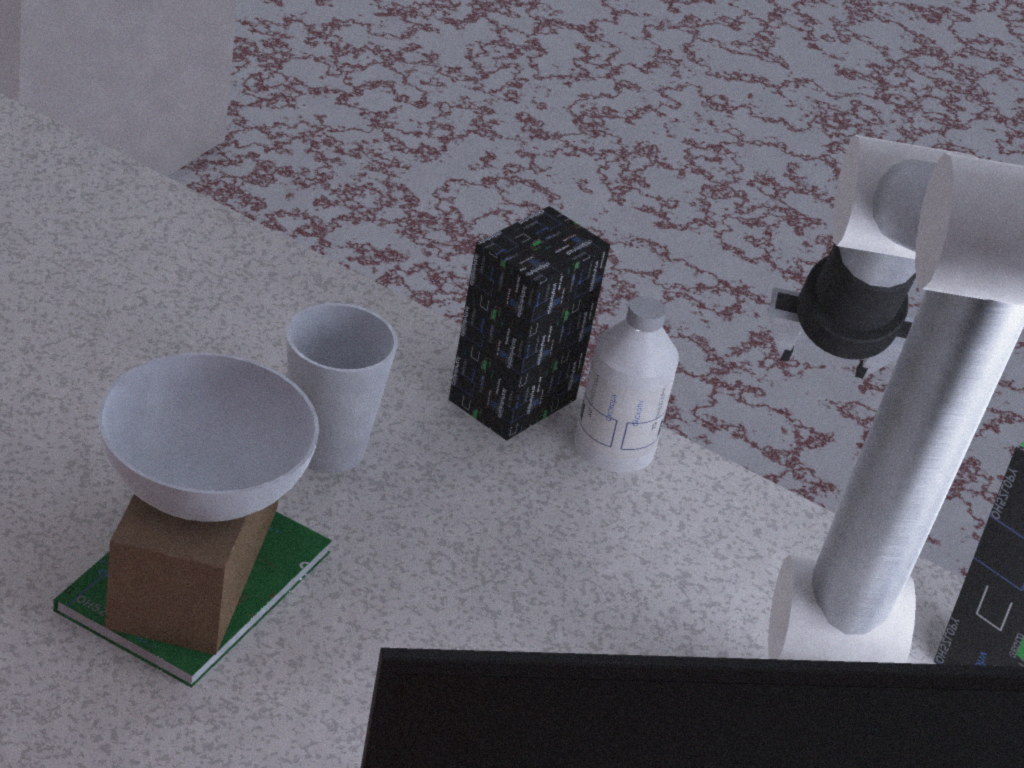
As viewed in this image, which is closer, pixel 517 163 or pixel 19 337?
pixel 19 337

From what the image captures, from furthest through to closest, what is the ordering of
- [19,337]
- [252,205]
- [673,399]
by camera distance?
[252,205], [673,399], [19,337]

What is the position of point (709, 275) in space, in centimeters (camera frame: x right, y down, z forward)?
(31.8, -17.5, 361.5)

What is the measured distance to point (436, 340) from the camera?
195.0cm

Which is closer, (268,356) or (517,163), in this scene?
(268,356)

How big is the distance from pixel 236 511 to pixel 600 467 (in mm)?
406

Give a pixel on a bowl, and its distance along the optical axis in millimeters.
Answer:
(207, 434), 1641 millimeters

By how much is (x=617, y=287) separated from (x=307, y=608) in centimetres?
193.3

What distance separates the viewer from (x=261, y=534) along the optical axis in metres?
1.679

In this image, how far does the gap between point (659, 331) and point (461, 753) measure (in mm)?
799

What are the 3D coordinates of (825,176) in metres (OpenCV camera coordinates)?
(0.546, -0.361, 3.908)

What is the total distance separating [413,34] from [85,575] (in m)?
2.554

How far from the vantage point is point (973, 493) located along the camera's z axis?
328.0 cm

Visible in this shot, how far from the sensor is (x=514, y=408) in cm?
183.7

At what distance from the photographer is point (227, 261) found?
199.3 centimetres

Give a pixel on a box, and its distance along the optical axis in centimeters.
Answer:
(527, 321), 178.3 centimeters

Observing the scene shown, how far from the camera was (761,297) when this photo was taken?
3589mm

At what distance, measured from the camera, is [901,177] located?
148.2 centimetres

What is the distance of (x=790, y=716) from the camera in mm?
1045
